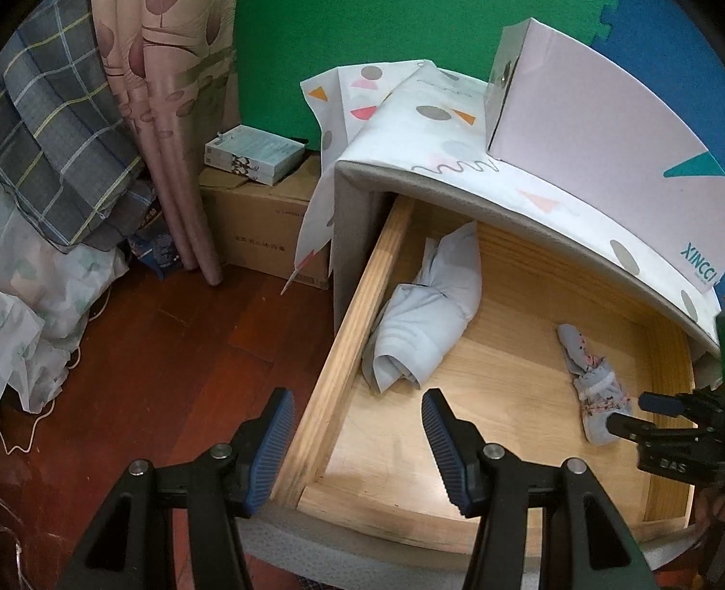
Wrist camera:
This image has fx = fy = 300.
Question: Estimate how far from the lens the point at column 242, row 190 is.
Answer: approximately 49.9 centimeters

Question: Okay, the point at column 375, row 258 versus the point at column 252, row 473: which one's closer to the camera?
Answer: the point at column 252, row 473

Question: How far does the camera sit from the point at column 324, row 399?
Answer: approximately 14.9 centimeters

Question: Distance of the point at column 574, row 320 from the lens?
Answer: approximately 28.6 centimeters

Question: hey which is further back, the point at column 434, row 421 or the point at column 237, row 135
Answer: the point at column 237, row 135

